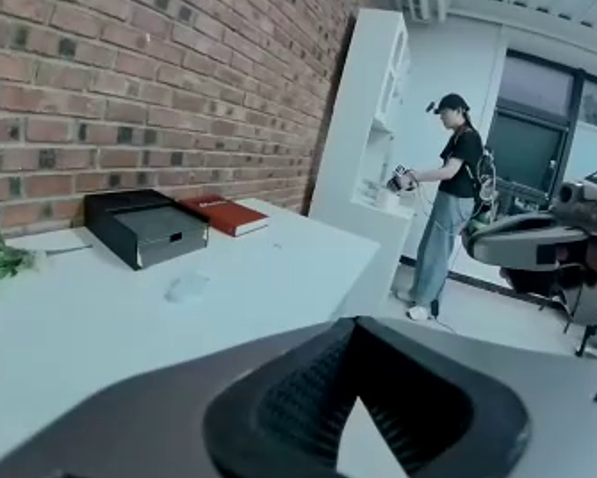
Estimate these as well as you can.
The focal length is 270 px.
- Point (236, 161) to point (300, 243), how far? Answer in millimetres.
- Approximately 442mm.
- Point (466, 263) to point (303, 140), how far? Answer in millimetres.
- Approximately 2072mm.
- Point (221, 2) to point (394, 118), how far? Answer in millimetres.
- Approximately 1608mm.
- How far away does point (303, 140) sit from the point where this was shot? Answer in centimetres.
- Approximately 142.0cm.
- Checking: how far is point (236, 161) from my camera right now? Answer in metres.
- Approximately 1.035m.
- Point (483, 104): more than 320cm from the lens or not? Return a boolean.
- False
